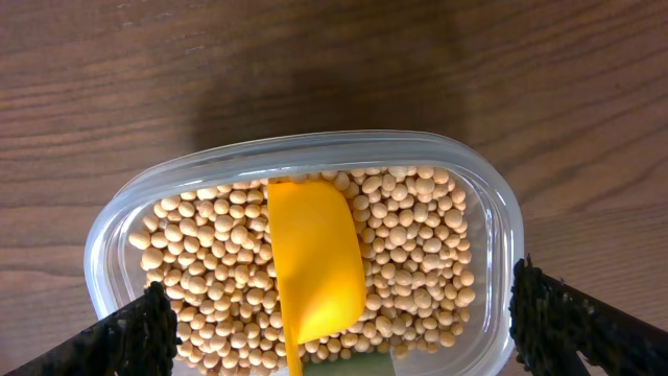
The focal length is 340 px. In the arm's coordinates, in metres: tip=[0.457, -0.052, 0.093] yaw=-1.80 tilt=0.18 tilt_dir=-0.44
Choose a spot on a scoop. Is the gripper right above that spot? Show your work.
Scoop: pixel (314, 238)
Going straight down, the gripper lands at: (327, 252)
Error right in the picture ≈ -0.004 m
Error up in the picture ≈ 0.005 m
Picture right, in the arm's axes = (cos(yaw), sin(yaw)) = (cos(-1.80), sin(-1.80)) = (-0.227, -0.974)
Picture up, in the arm's axes = (-sin(yaw), cos(yaw)) = (0.974, -0.227)
Move = error right * picture right + error up * picture up = -0.004 * (-0.227, -0.974) + 0.005 * (0.974, -0.227) = (0.006, 0.003) m
New position = tip + move = (0.457, -0.052) + (0.006, 0.003) = (0.463, -0.049) m
Distance to move = sqrt(0.006^2 + 0.003^2) = 0.007 m
Lined up (within 0.02 m)? 0.007 < 0.02, so yes
